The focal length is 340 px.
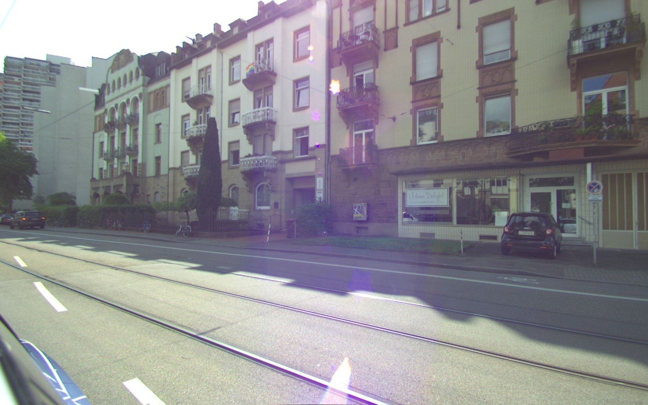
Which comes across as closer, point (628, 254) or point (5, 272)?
point (5, 272)

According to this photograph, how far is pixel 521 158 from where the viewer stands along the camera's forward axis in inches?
613

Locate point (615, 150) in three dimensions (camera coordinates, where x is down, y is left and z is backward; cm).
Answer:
(-199, -1200, -1362)

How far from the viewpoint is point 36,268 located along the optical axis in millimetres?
9324

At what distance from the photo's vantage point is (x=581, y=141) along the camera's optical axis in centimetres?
1350

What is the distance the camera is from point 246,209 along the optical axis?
2639 cm

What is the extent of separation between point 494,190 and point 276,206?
1446cm

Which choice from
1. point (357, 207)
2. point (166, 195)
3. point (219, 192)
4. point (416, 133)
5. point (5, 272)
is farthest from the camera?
point (166, 195)

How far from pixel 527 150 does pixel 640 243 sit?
17.6 feet

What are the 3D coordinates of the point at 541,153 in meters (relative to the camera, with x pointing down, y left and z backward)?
(-2.04, -9.80, -14.80)

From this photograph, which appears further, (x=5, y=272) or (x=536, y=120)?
(x=536, y=120)

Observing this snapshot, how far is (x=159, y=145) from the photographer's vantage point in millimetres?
35619

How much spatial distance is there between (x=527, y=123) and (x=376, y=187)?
8082 mm

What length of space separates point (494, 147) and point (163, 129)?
31556mm

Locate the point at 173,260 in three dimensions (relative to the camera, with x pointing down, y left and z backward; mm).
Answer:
(1920, 4864, -11269)

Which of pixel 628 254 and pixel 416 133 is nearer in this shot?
pixel 628 254

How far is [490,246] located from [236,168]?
19981 millimetres

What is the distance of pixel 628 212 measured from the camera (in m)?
13.5

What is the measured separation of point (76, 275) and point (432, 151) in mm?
16077

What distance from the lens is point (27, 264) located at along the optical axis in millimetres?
10015

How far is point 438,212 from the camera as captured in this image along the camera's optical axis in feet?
58.0

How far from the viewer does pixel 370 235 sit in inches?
790

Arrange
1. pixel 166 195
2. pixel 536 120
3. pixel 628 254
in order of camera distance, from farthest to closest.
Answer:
pixel 166 195 > pixel 536 120 > pixel 628 254
